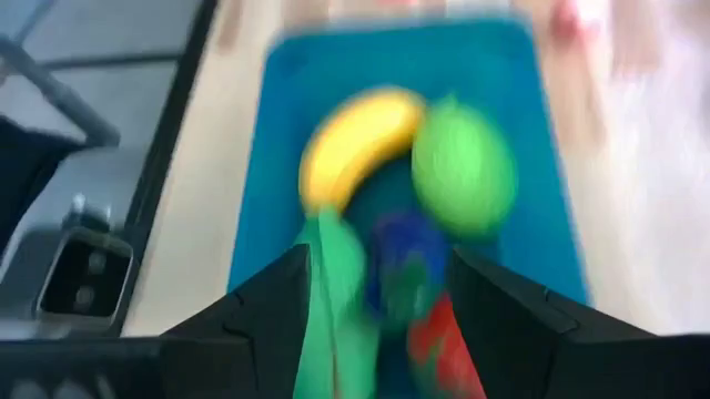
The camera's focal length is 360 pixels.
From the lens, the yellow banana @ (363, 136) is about 18 centimeters away.
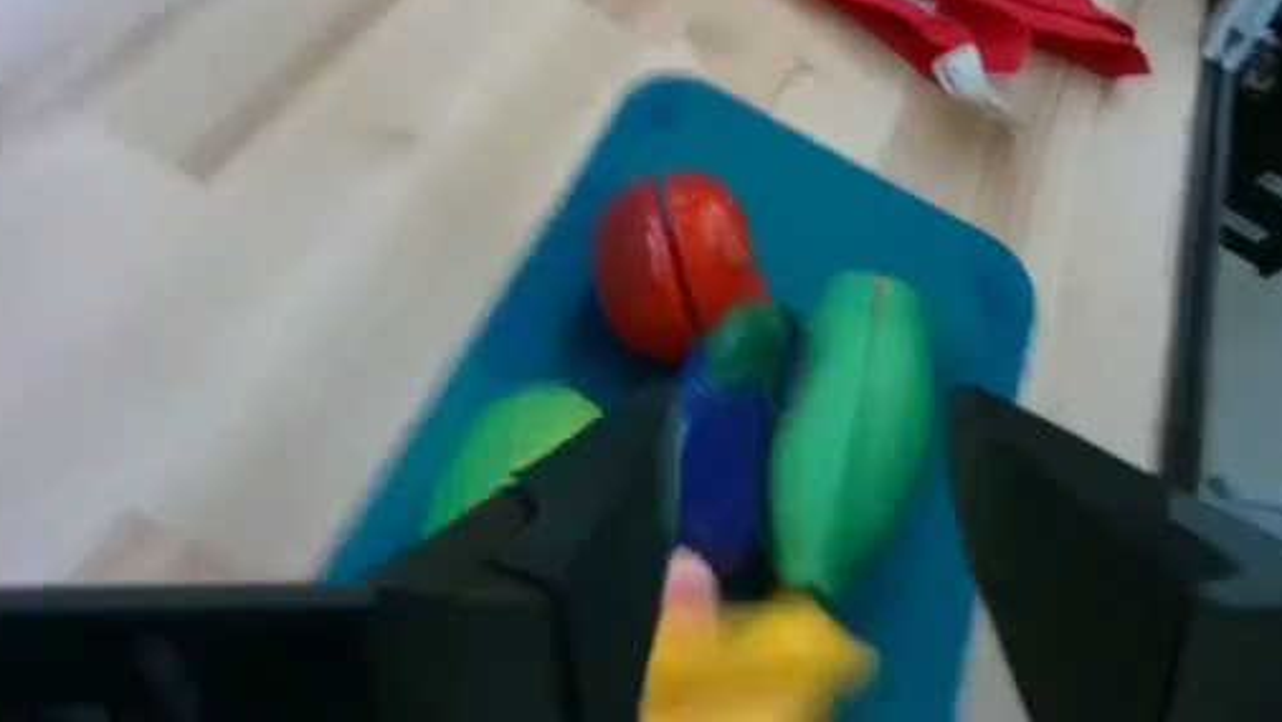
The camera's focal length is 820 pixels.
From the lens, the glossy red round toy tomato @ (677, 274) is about 22 centimeters away.
